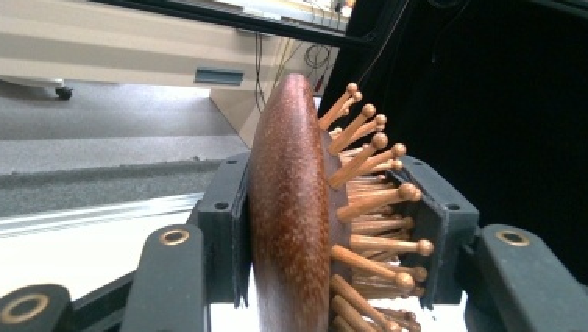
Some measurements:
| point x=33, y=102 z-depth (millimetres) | 1471 |
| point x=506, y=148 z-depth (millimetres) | 1147 |
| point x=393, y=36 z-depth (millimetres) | 1257 |
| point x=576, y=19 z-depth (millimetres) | 942 |
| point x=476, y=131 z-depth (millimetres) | 1219 |
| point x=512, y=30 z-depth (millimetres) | 1086 |
